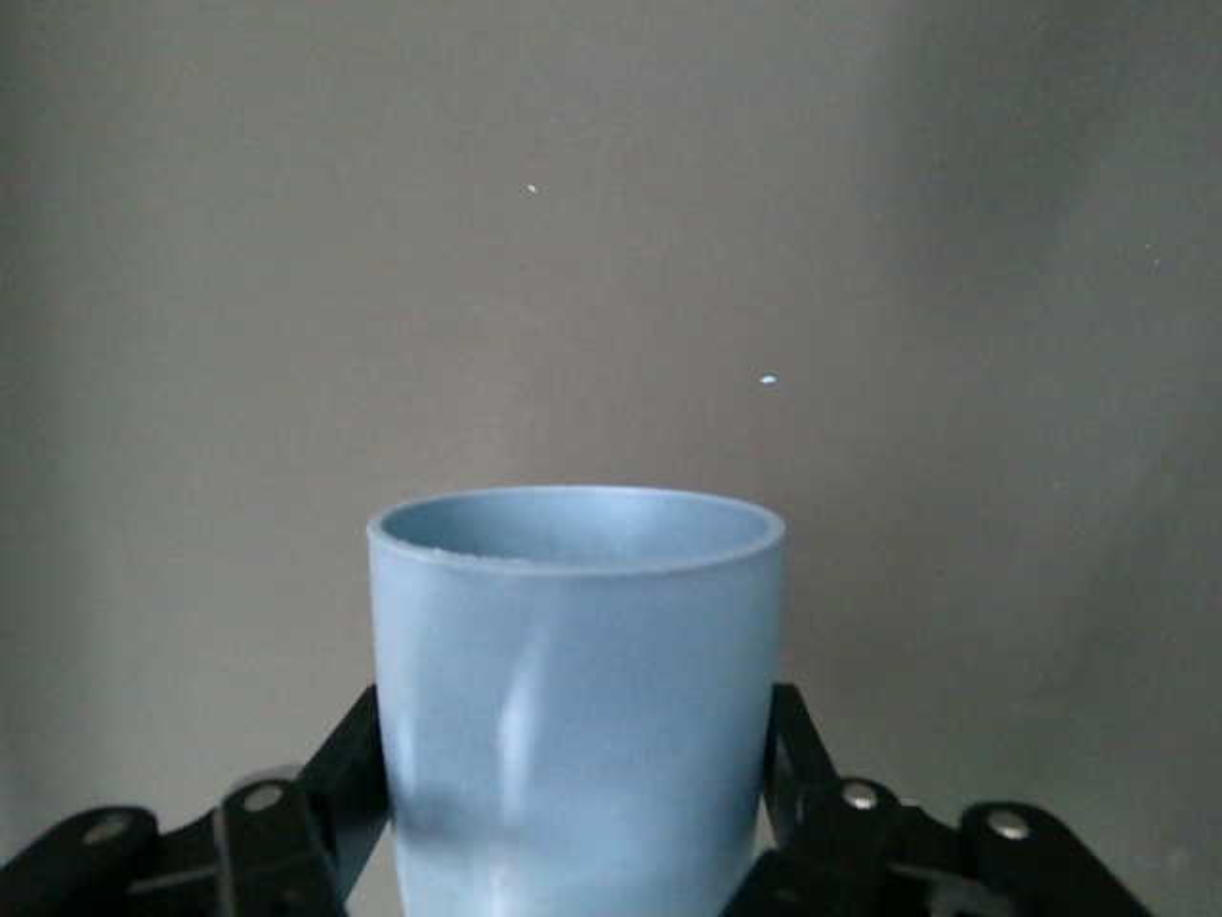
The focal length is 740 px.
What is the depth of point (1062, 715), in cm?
45.4
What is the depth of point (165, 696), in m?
0.573
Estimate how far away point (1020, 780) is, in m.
0.477
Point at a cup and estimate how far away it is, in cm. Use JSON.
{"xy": [575, 639], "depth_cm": 11.0}
